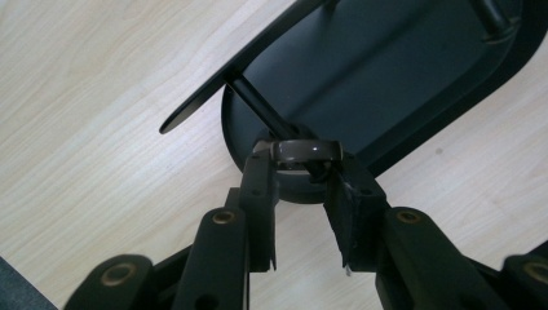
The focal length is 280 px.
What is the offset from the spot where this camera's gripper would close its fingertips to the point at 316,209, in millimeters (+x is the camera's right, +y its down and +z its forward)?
(32, 47, 164)

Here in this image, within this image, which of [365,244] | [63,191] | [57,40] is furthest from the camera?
[63,191]

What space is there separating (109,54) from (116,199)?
0.134 m

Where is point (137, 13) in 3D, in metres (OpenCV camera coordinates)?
(-0.117, -0.122, 0.239)

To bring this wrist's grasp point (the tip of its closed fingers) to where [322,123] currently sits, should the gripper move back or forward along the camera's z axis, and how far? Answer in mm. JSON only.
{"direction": "forward", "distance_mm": 148}

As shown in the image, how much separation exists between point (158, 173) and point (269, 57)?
14.9cm

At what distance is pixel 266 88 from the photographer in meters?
0.253

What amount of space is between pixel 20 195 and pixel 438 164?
404 millimetres

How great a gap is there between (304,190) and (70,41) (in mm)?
246

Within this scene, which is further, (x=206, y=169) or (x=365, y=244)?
(x=206, y=169)

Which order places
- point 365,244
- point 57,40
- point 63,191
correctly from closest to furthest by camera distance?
point 365,244, point 57,40, point 63,191

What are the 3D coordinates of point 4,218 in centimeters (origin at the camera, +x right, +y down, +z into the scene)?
(-26.1, 6.2, 27.0)

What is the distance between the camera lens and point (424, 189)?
277mm

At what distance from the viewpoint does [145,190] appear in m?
0.269

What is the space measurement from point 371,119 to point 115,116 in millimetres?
235

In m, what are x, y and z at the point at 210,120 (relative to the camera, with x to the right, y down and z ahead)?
(-0.059, -0.032, 0.258)

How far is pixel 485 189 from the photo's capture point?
0.278 metres

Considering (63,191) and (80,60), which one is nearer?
(80,60)

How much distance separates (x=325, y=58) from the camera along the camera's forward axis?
0.249 metres

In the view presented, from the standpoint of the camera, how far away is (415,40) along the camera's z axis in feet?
0.814

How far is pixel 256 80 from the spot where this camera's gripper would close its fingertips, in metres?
0.159

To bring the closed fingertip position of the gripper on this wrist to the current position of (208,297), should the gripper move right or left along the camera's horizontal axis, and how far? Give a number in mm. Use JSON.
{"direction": "left", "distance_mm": 21}

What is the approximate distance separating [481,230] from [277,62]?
267 millimetres

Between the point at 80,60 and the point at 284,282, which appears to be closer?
the point at 80,60

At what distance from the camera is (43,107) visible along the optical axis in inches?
9.86

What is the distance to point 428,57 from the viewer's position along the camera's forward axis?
0.251 m

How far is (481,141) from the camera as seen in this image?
26.9cm
